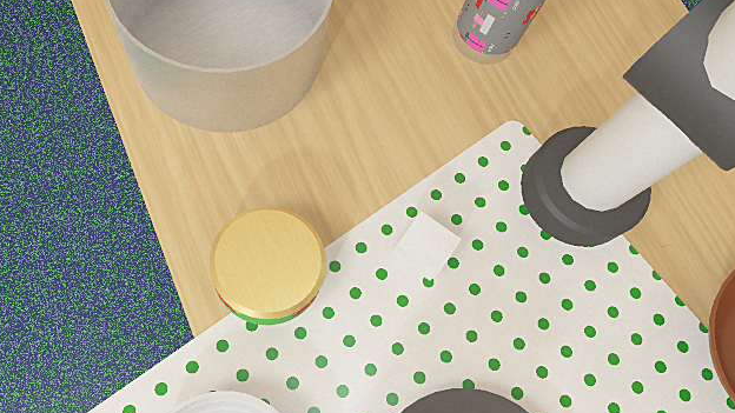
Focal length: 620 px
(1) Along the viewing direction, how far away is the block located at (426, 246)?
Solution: about 472 millimeters
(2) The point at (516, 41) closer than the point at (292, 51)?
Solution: nope
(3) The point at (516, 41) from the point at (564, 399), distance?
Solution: about 299 millimeters
